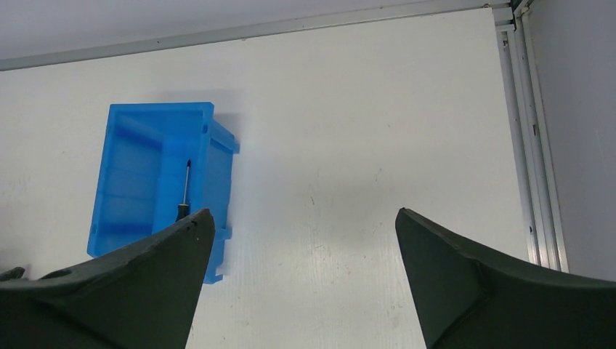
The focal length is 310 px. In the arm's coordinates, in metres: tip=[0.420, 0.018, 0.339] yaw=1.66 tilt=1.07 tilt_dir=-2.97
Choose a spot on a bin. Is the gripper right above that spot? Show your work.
Bin: pixel (127, 166)
Spot straight below the gripper: (342, 229)
Gap right in the image ≈ -0.303 m
Gap up in the image ≈ 0.088 m
Image right, in the arm's axes = (cos(yaw), sin(yaw)) = (cos(1.66), sin(1.66)) = (-0.089, 0.996)
Image up, in the arm's axes = (-sin(yaw), cos(yaw)) = (-0.996, -0.089)
Move = gap right × image right + gap up × image up = -0.303 × (-0.089, 0.996) + 0.088 × (-0.996, -0.089) = (-0.061, -0.310) m
Goal = tip + move = (0.420, 0.018) + (-0.061, -0.310) = (0.359, -0.292) m
Distance to move = √((-0.061)² + (-0.310)²) = 0.316 m
Lined up (within 0.02 m)? 0.316 ≥ 0.02, so no
